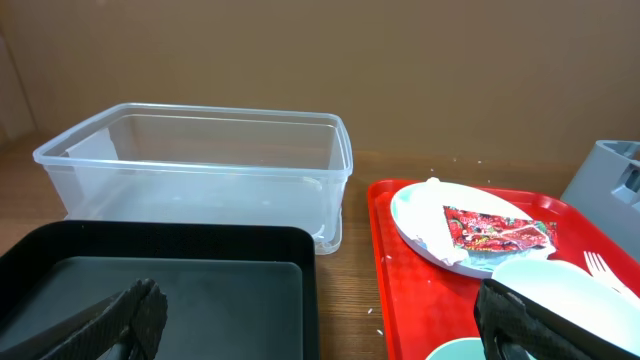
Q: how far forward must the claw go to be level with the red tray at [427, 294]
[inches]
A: About 6.6 in
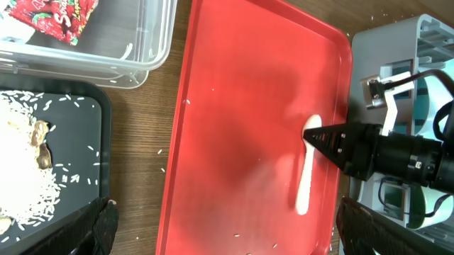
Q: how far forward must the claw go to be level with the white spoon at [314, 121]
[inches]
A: About 10.7 in
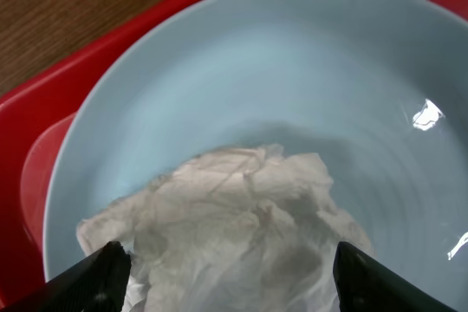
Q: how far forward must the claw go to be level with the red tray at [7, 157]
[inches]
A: About 1.4 in
